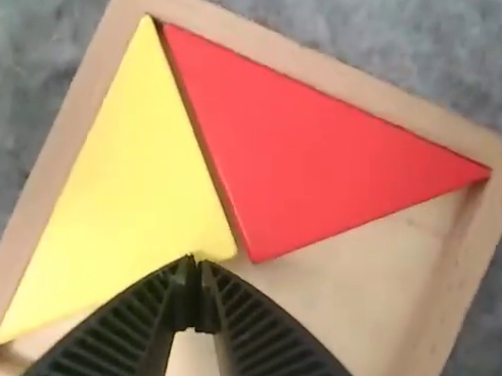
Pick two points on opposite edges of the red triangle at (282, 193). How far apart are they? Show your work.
Physical size ≈ 4.8 cm
Edge pixels: (252, 261), (327, 96)
Size in pixels = sqrt((327 - 252)^2 + (261 - 96)^2) = 181 px
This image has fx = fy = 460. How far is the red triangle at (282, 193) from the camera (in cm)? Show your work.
Distance = focal length * physical size / size in pixels = 460 * 4.8 / 181 = 12.2 cm
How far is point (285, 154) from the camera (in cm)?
12.2
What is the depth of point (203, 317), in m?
0.114
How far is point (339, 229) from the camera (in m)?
0.122
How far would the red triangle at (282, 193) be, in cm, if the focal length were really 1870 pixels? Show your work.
Distance = focal length * physical size / size in pixels = 1870 * 4.8 / 181 = 49.6 cm
